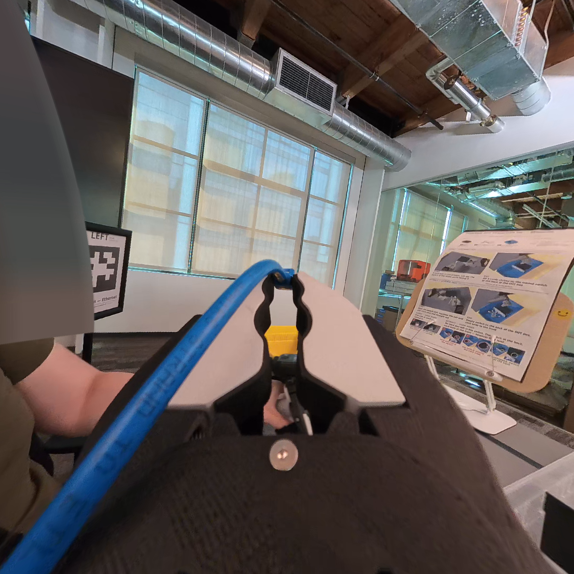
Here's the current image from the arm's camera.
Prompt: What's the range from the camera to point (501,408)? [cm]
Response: 232 centimetres.

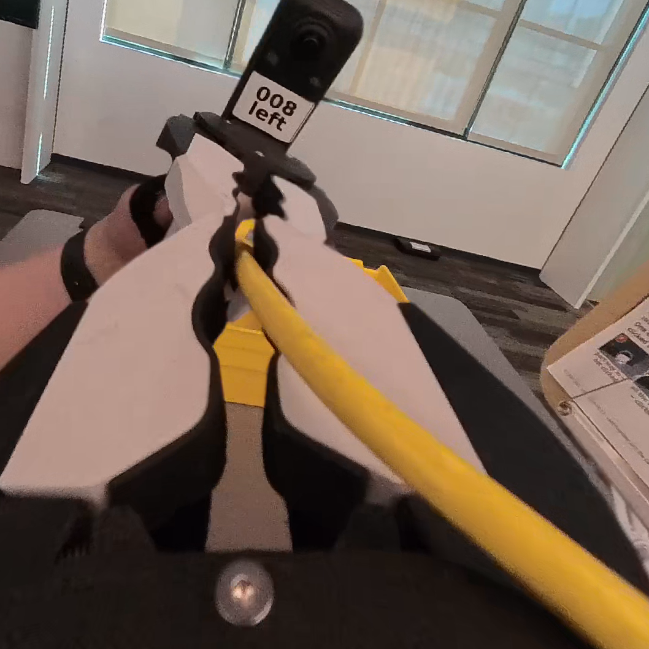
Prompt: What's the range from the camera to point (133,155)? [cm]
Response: 270 centimetres.

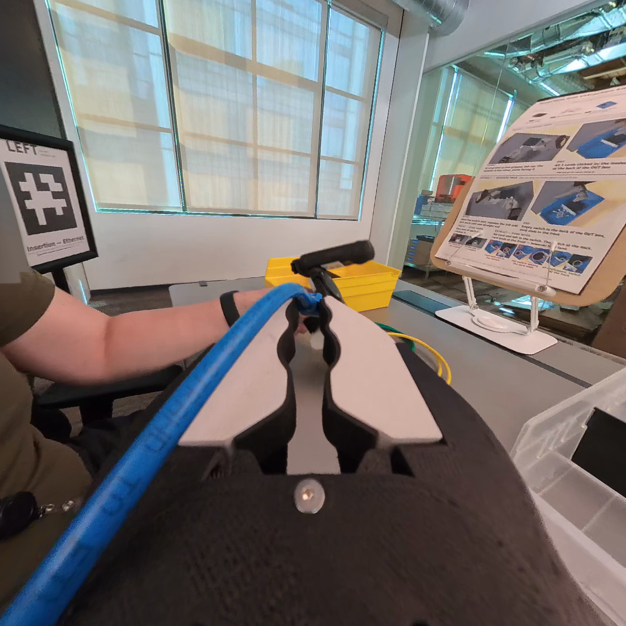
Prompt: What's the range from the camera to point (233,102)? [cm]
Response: 255 centimetres.

